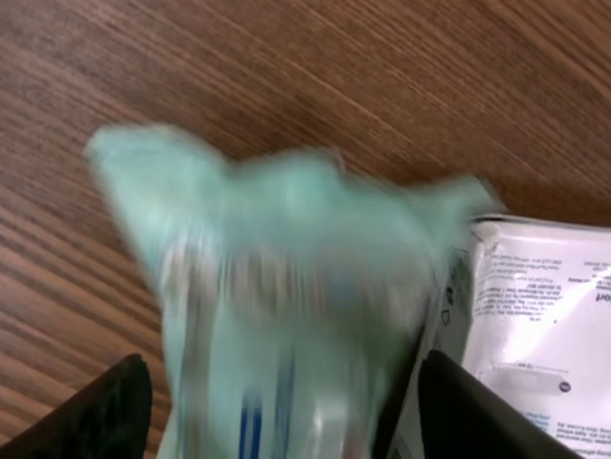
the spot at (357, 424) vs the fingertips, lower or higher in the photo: lower
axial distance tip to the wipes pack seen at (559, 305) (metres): 0.025
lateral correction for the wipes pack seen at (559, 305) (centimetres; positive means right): 7.9
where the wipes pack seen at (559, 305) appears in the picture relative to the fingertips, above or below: above
